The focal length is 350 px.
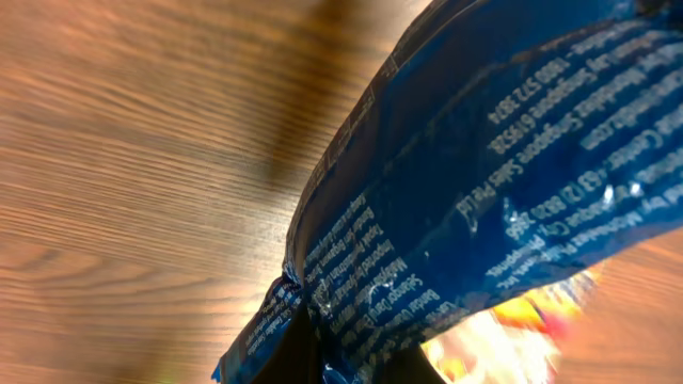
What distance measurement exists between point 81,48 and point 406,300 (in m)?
0.183

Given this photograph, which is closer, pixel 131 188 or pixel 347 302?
pixel 347 302

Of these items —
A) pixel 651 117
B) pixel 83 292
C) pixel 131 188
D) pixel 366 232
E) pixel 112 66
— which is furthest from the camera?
pixel 83 292

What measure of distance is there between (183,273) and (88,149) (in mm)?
91

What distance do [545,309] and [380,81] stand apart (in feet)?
0.465

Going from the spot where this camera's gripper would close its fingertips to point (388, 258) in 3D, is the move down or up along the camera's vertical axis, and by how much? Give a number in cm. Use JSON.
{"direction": "up", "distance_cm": 2.1}

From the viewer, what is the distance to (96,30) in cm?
15.4

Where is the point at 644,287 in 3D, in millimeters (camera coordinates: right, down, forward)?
(210, 66, 239)

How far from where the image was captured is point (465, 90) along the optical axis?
63 millimetres

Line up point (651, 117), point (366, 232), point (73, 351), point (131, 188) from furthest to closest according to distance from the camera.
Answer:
point (73, 351), point (131, 188), point (366, 232), point (651, 117)

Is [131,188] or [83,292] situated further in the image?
[83,292]

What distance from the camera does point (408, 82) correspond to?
74mm

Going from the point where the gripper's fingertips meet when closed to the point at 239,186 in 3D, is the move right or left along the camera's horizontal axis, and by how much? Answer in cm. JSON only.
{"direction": "left", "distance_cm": 5.7}

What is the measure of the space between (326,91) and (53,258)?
20.0cm

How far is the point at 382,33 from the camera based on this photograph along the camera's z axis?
0.518 feet

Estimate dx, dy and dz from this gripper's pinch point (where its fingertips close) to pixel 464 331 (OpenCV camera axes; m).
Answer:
(0.059, 0.032, 0.069)

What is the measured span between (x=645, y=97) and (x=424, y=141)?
0.033 metres

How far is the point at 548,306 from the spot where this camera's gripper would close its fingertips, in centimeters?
11.9

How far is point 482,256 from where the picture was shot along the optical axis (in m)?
0.059

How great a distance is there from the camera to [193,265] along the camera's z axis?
219mm

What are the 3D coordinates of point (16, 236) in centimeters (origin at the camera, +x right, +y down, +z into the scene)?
(-19.6, 2.6, 20.6)

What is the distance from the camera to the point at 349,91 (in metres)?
0.170

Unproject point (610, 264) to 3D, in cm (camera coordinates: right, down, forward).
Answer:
(17.8, 4.7, 22.8)

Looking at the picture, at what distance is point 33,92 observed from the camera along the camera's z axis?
16.6cm

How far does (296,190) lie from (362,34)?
0.088 m

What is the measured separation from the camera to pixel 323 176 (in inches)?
3.51

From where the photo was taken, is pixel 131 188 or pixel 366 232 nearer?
pixel 366 232
